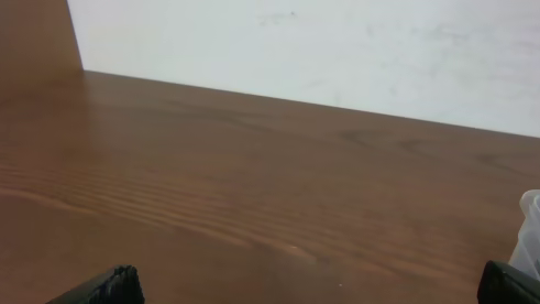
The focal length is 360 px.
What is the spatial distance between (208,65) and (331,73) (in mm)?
220

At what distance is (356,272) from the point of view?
1.013ft

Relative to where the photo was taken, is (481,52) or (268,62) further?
(268,62)

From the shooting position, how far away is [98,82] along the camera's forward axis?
679 millimetres

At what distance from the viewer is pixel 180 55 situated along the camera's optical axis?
655 mm

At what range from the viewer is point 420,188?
41.6 cm

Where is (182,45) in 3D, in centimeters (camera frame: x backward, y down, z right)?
(-64.5, -18.7, -15.3)

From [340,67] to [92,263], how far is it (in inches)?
17.54

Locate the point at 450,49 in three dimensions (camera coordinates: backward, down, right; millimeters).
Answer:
(-523, -157, 276)

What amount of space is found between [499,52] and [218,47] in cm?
45.0

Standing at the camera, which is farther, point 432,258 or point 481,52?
point 481,52

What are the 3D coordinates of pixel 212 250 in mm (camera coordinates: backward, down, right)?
(-330, 90, -51)

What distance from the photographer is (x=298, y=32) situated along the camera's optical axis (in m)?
0.575

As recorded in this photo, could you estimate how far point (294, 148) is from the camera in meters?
0.491

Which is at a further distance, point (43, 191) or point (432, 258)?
point (43, 191)

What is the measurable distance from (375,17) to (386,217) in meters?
0.320

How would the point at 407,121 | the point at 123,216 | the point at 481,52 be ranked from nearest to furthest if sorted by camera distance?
the point at 123,216 < the point at 481,52 < the point at 407,121

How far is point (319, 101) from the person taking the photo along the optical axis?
62.5cm

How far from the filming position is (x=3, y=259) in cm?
31.9

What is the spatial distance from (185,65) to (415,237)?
1.632 ft

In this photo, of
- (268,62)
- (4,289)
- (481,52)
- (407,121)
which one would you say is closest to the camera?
(4,289)

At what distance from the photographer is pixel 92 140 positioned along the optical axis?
1.624ft

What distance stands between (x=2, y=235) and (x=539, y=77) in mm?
698
